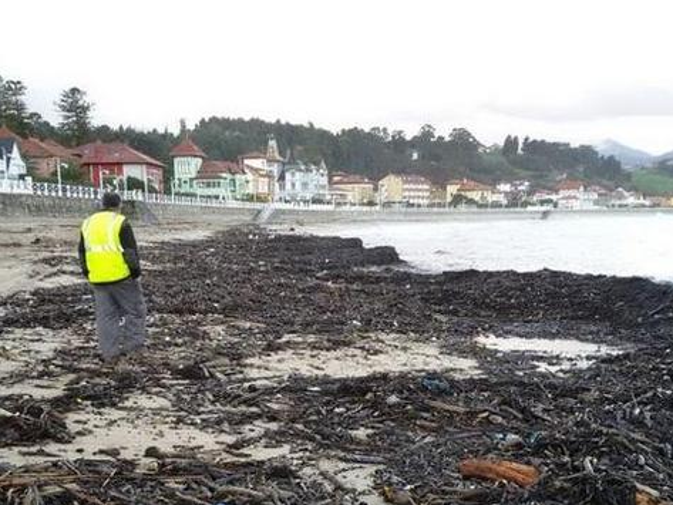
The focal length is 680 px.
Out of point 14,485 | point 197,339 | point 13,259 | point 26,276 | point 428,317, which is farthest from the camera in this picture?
point 13,259

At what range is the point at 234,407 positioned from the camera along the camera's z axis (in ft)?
18.9

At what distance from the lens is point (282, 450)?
481 centimetres

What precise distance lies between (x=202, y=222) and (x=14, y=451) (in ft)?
191

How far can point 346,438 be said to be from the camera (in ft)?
16.6

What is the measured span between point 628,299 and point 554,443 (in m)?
10.9

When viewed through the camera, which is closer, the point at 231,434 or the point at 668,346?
the point at 231,434

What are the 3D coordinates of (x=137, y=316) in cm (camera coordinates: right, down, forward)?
(-215, 69, 729)

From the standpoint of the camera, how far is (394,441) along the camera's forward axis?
5088 millimetres

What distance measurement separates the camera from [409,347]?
380 inches

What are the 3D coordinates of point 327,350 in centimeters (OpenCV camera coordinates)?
(-12, 130, 900)

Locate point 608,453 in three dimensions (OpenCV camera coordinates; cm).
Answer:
(190, 140, 481)

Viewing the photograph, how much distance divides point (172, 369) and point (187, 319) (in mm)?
3814

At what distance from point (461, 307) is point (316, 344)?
5.92 metres

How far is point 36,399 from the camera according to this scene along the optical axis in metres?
5.58

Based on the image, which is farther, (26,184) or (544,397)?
(26,184)

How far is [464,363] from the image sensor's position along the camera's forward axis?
8.69m

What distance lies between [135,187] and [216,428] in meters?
72.9

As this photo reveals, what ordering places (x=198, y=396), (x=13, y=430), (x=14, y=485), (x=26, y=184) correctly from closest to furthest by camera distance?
(x=14, y=485)
(x=13, y=430)
(x=198, y=396)
(x=26, y=184)

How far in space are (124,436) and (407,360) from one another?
15.0ft

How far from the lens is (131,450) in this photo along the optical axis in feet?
14.9

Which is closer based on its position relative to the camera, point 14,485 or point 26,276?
point 14,485

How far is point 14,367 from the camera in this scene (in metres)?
6.80
